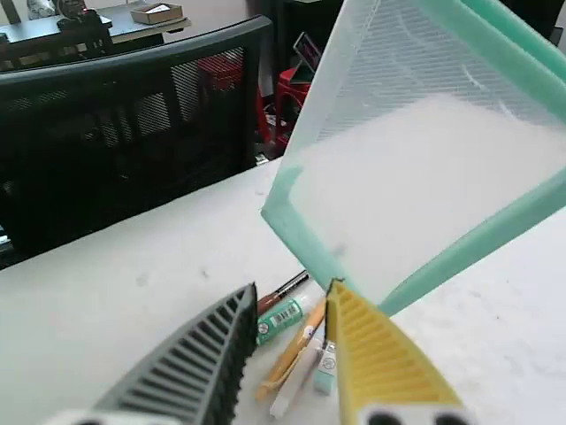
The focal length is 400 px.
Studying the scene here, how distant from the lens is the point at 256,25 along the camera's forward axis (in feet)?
1.809

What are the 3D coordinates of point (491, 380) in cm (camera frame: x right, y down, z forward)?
(16.4, 13.1, 31.5)

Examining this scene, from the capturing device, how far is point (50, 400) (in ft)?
1.090

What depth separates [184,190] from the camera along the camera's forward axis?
0.724 meters

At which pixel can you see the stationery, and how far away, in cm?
(294, 343), 34.8 cm

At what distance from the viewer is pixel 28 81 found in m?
0.436

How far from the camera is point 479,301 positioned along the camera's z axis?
1.233ft

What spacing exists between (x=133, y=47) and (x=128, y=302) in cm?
145.6

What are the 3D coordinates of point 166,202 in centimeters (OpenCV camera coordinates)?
(-20.8, -2.0, 71.0)

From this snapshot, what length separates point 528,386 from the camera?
308 millimetres

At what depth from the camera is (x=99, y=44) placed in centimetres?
106.7

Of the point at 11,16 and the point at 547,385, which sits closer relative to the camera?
the point at 547,385

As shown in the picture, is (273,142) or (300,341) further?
(273,142)

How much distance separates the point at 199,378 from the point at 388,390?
4.1cm

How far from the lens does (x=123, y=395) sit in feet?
0.268

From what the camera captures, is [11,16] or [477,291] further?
[11,16]

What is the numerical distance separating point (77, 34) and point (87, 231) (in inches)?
25.15

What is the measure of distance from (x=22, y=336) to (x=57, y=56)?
2.967 feet
